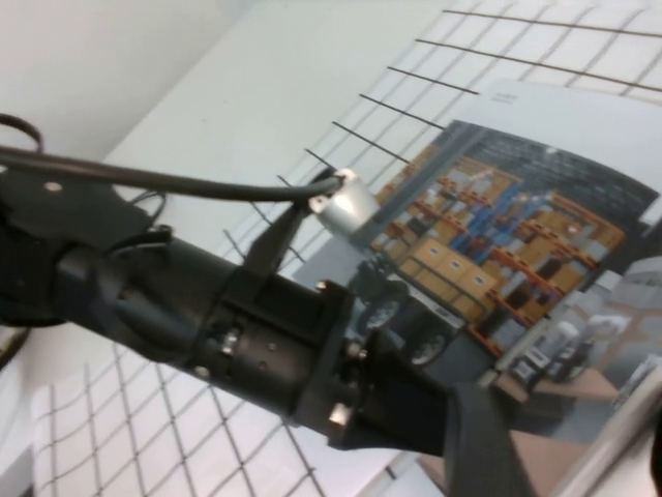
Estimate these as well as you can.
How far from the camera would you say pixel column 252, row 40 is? That's 98.7 cm.
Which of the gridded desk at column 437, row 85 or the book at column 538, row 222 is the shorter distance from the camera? The book is in front.
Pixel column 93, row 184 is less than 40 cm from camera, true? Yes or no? yes
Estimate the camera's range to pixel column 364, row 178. Pixel column 364, row 178 sits about 54.9 cm away.
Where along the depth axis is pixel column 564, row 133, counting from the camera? Roughly 41.0 cm from the viewpoint.
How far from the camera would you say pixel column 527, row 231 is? 37.1 cm, roughly.
